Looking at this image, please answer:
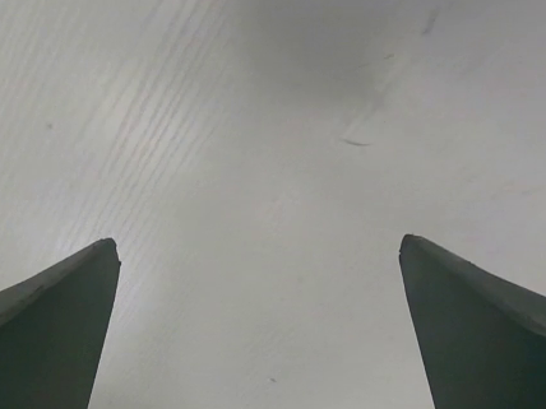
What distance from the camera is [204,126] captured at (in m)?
0.252

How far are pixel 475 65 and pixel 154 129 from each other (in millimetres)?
159

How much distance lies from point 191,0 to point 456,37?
0.121 m

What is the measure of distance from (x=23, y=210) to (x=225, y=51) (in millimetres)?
153

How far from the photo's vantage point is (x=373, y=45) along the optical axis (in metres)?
0.228

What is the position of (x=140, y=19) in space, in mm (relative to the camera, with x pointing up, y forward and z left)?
(87, 229, 62)

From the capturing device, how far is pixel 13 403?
8.7 cm

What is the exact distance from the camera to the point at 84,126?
0.843 ft

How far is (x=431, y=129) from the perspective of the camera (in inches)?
9.64

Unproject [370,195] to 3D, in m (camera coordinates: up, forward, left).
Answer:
(0.005, 0.264, -0.051)

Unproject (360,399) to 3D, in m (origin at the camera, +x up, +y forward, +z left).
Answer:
(-0.131, 0.338, -0.058)

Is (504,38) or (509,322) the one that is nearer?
(509,322)

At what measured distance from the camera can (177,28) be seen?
229 mm

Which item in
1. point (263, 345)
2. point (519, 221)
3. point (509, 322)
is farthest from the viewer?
point (263, 345)

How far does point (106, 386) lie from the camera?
351 mm

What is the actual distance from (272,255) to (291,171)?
54mm

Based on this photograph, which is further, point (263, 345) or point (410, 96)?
point (263, 345)

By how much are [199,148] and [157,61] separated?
1.90 inches

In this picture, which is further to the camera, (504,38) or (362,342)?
(362,342)

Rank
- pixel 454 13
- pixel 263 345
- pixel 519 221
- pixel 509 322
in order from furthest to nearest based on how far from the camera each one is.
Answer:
pixel 263 345 → pixel 519 221 → pixel 454 13 → pixel 509 322

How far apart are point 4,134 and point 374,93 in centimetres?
19.5

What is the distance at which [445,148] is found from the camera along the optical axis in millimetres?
249

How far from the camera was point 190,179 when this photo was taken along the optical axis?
267mm
